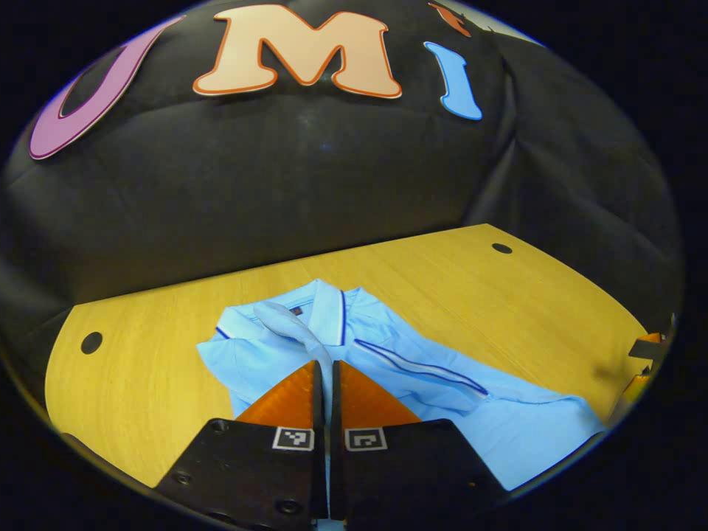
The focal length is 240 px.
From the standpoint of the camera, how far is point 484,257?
0.425 metres

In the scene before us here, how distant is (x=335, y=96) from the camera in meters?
0.272

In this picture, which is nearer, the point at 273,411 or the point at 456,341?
the point at 273,411

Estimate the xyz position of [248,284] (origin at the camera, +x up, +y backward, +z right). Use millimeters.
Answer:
(-31, -320, -154)

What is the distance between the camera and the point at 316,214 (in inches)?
14.54

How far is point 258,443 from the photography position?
0.050m

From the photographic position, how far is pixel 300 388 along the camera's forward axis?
0.336 feet

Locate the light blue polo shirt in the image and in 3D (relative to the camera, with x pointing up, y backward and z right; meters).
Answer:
(434, 383), at (-0.111, -0.166, 0.069)

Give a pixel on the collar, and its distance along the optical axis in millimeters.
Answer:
(327,310), 266 millimeters

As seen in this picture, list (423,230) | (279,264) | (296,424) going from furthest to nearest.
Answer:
(423,230) > (279,264) > (296,424)

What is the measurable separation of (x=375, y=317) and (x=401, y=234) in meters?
0.268

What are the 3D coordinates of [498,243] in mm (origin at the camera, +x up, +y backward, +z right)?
(63, -496, 352)

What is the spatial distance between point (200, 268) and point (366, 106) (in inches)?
15.65

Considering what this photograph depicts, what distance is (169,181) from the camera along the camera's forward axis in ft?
0.742

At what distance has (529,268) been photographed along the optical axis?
39.4cm

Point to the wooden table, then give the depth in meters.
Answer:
[153,368], 0.159 meters

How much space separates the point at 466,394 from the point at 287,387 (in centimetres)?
15.1

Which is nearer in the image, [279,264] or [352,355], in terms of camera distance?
[352,355]

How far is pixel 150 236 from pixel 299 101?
0.309 meters

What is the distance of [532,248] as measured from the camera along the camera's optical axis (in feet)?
1.606
